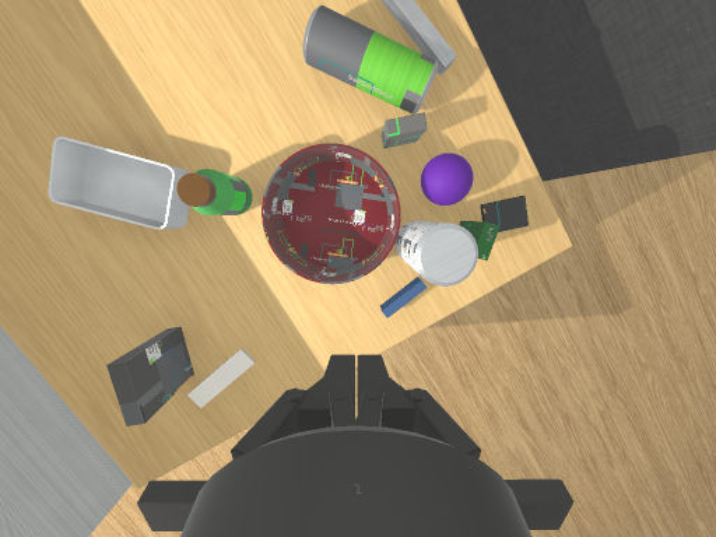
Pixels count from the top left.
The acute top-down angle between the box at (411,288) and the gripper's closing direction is 39°.
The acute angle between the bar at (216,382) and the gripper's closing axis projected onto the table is 41°.
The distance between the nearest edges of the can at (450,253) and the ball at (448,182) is 0.022 meters.
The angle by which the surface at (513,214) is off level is 0°.
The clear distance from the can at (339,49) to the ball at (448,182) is 0.051 meters.
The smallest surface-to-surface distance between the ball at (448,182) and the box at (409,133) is 0.027 meters.
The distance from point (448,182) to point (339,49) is 0.169 meters.
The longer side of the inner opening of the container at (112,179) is 0.123 meters.
